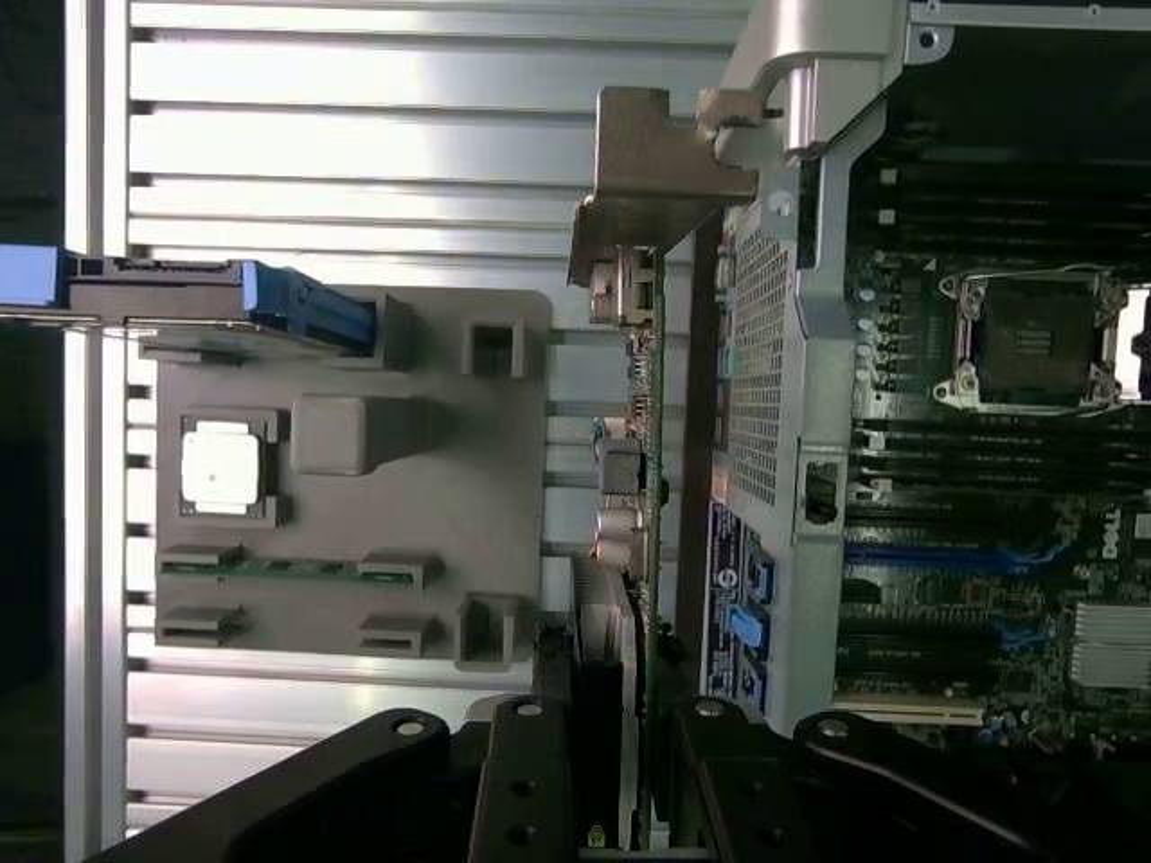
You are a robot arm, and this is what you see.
1. How wide is the square metal processor socket near [222, 450], so I know how far to open the claw? Reply in plain English.
Measured across, the square metal processor socket near [222, 450] comes to 4.3 cm.
2. What depth does the camera see the square metal processor socket near [222, 450] at? Reply in plain English.
In camera coordinates, the square metal processor socket near [222, 450] has a depth of 38.1 cm.
